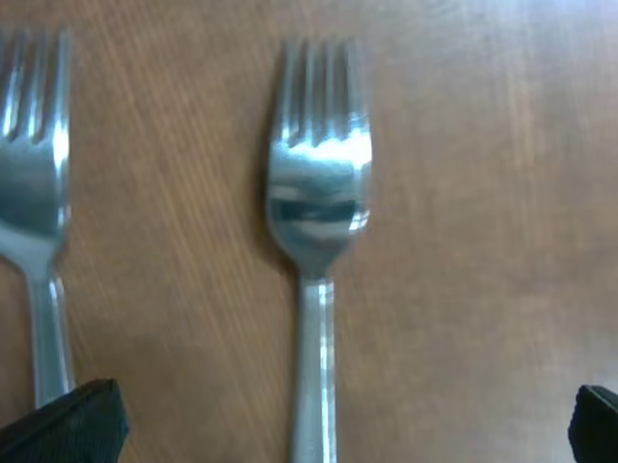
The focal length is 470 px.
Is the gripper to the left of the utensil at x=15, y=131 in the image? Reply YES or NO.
NO.
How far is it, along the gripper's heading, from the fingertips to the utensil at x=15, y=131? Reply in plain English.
In the gripper's forward direction, the gap from the tips to the utensil at x=15, y=131 measures 5.9 centimetres.
